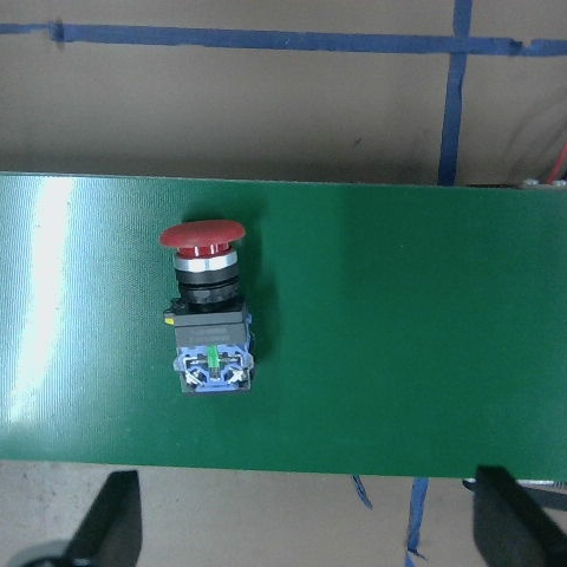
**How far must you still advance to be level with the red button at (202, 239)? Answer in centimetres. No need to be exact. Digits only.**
9

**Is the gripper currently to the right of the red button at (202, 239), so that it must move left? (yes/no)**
Yes

